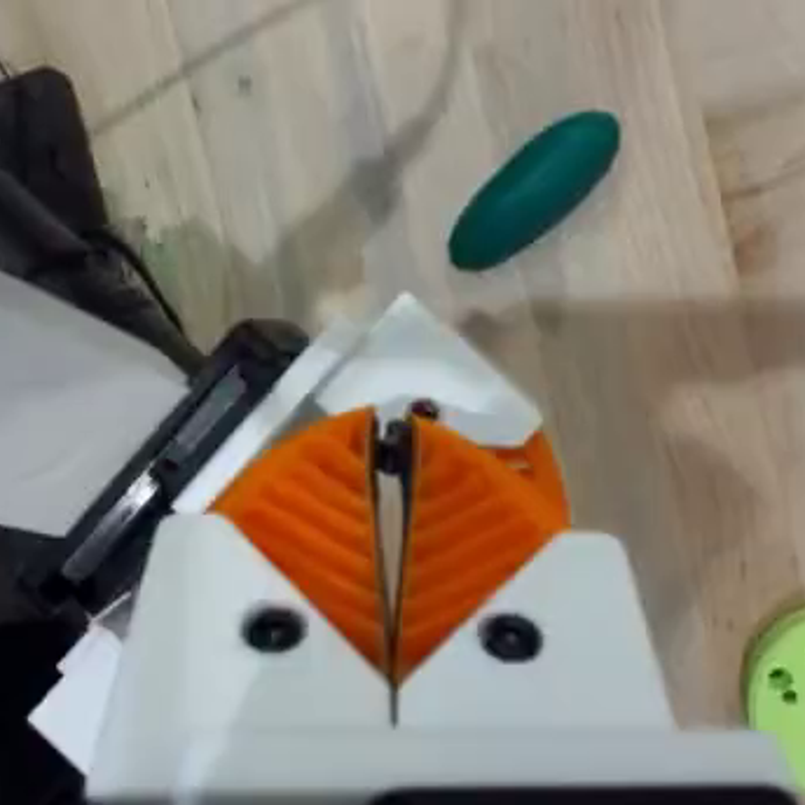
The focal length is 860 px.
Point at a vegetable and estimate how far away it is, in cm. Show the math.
Position in the image: (537, 190)
Opposite edges: (457, 267), (613, 112)
Size in pixels = sqrt((613 - 457)**2 + (267 - 112)**2) = 220 px
Physical size ~ 9.1 cm
Depth = focal length * physical size / size in pixels = 860 * 9.1 / 220 = 35.6 cm
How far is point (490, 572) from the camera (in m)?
0.129
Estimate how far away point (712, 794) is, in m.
0.089
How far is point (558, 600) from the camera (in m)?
0.120
